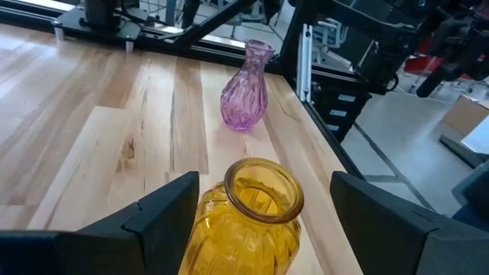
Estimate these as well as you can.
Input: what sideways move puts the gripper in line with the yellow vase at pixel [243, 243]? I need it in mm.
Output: left by 11 millimeters
